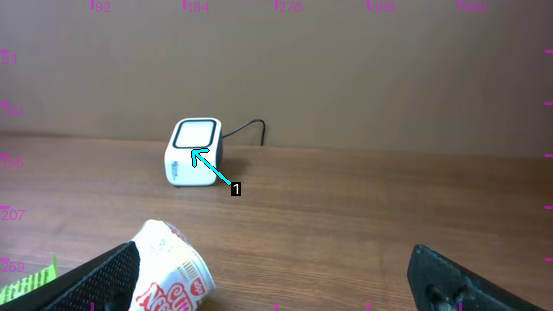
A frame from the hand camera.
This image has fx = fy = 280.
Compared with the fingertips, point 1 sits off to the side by 5.5 inches to the left.
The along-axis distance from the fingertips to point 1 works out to 14.4 inches.
